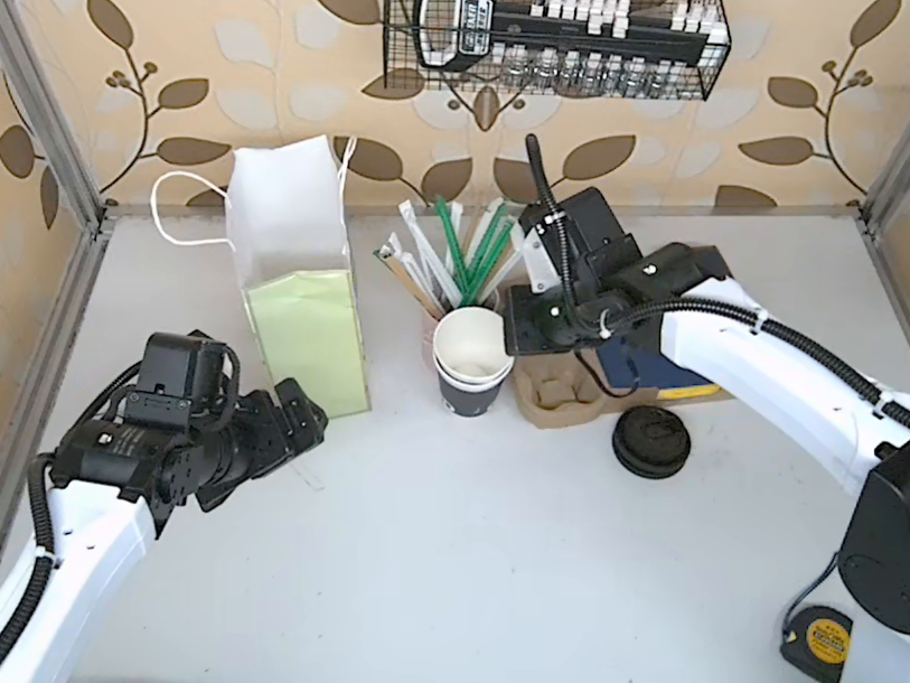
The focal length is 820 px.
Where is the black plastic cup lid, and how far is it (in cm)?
(649, 441), 96.3 cm
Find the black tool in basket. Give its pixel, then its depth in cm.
(459, 26), 86.1 cm
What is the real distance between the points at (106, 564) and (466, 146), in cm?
81.2
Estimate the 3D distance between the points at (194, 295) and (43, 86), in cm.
47.6
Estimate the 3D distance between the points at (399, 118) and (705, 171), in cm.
45.9
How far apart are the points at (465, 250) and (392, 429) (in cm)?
24.1
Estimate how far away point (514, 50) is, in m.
0.884
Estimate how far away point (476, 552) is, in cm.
89.2
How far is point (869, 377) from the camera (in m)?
0.523
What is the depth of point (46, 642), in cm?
45.4
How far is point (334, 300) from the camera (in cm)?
83.9
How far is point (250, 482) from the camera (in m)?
0.716
